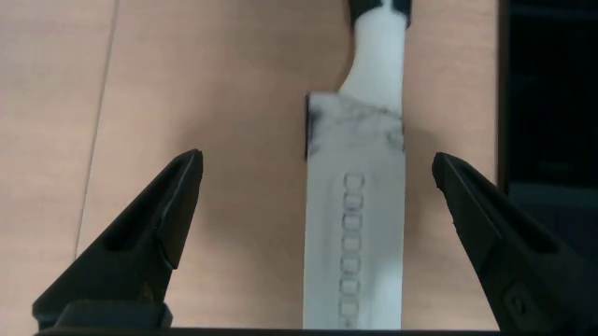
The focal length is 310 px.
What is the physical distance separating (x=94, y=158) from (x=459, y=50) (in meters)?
0.217

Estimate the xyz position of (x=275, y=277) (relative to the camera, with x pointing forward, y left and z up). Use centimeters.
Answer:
(16.3, 1.1, -5.9)

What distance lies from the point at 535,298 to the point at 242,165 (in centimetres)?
13.5

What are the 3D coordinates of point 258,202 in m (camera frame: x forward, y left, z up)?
(0.168, 0.021, -0.019)

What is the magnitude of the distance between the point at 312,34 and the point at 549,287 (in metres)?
0.155

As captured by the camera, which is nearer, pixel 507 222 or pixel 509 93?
pixel 507 222

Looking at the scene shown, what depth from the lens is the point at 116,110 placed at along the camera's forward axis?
171 mm

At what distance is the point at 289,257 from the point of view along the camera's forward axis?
164 mm

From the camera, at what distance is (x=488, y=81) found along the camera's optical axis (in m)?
0.174

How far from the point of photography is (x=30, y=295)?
0.534ft

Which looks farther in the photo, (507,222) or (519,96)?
(519,96)

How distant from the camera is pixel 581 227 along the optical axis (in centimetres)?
15.5

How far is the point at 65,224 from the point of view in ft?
0.546

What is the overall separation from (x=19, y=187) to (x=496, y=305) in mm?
228

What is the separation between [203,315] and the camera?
0.160m

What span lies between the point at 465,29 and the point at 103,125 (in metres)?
0.217

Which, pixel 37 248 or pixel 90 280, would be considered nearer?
pixel 90 280

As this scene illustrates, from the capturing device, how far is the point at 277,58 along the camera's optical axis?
0.172 m

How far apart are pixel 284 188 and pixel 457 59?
4.96 inches

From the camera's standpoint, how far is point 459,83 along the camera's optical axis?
17.6 cm

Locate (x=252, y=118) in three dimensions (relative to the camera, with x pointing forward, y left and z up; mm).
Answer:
(171, 24, 28)
